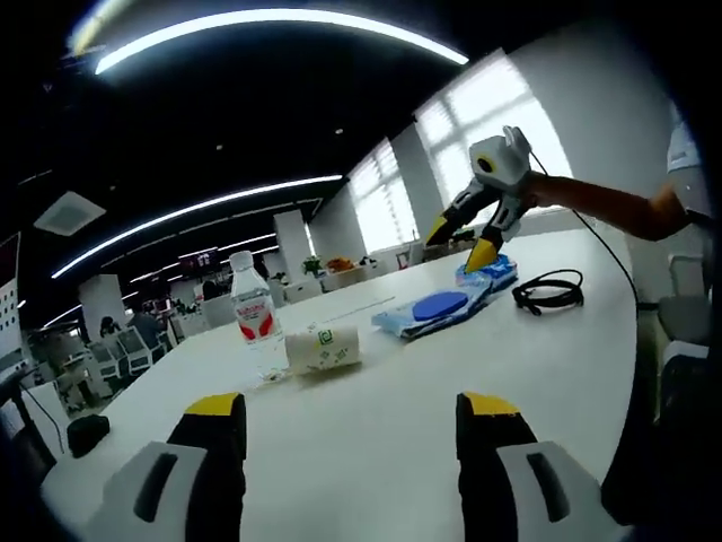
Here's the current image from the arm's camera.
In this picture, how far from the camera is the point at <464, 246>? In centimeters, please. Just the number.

248

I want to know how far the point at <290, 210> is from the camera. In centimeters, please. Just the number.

583

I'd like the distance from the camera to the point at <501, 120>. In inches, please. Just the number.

69

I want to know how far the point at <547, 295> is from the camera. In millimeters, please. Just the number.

308

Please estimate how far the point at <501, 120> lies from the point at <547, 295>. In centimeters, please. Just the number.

261

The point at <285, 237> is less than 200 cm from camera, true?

No

